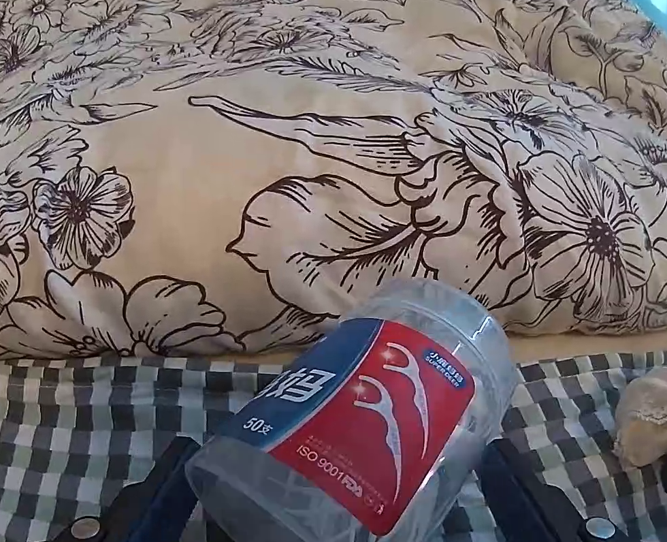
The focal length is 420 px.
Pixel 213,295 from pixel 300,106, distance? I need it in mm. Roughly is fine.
85 millimetres

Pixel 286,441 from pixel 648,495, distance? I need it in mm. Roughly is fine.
154 millimetres

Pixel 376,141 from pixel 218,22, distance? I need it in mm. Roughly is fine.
242 millimetres

